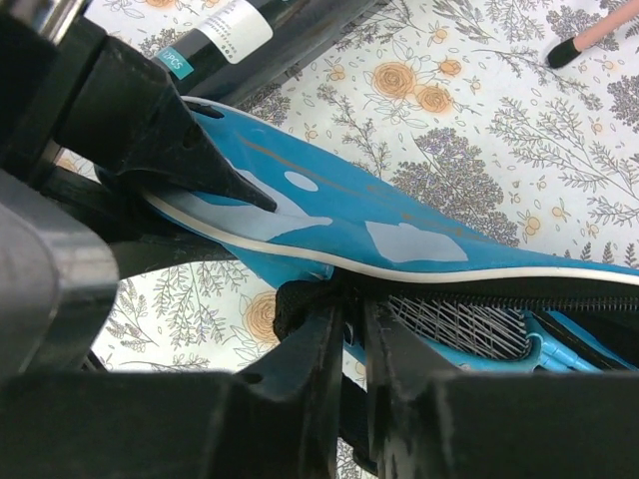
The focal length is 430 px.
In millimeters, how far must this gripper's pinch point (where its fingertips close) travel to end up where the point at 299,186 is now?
78

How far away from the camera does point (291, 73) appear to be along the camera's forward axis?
39.8 centimetres

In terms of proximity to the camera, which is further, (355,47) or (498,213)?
(355,47)

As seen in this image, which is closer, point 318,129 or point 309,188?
point 309,188

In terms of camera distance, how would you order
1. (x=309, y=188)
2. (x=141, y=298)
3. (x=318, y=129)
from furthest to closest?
(x=318, y=129) > (x=141, y=298) > (x=309, y=188)

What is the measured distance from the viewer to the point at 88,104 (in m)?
0.08

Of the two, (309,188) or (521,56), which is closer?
(309,188)

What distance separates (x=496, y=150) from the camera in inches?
14.52

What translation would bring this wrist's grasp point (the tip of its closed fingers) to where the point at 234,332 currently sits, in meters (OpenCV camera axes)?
(-0.076, 0.051, 0.183)

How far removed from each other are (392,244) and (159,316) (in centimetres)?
24.3

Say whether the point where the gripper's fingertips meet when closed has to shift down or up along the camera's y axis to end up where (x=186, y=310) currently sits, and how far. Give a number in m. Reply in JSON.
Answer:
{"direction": "down", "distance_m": 0.035}

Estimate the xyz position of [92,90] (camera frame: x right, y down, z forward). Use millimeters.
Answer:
(-42, -28, 83)

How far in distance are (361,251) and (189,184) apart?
58mm

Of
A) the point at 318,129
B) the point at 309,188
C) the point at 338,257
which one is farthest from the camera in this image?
the point at 318,129

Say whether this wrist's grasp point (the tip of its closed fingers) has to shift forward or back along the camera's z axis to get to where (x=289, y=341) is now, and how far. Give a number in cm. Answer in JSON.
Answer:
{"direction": "back", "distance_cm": 5.3}

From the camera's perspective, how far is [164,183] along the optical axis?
0.487 feet

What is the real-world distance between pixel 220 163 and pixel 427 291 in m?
0.08

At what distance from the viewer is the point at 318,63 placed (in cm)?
39.9

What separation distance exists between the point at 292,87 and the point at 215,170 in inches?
10.81

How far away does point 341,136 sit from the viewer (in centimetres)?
37.7

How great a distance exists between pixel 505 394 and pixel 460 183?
1.152 ft

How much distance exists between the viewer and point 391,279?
129 mm

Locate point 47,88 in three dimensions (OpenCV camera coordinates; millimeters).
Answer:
(-48, -27, 80)

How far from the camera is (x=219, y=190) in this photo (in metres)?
0.15

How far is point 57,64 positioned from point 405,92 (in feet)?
1.14

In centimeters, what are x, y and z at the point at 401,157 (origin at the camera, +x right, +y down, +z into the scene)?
(7.2, -7.1, 36.9)

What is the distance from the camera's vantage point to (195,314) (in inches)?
13.26
